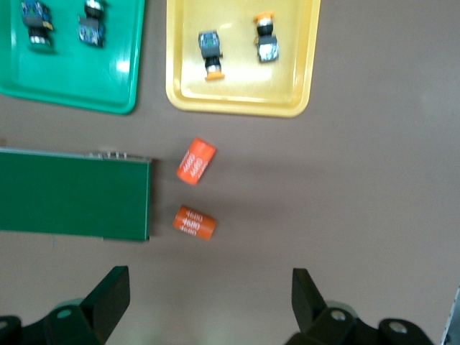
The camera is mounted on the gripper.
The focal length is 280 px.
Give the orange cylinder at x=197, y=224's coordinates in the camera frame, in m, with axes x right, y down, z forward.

[-0.069, 0.102, 0.555]

